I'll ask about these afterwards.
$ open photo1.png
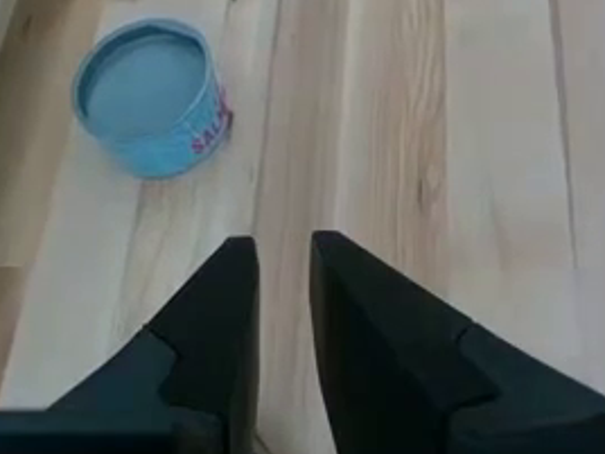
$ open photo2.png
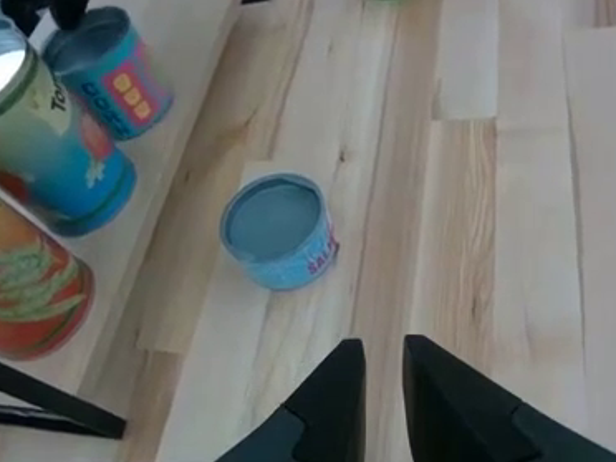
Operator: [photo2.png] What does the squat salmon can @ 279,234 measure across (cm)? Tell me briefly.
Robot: Just about 6.3cm.
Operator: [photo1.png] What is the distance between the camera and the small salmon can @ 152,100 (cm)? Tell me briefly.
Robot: It's about 32.4cm away.
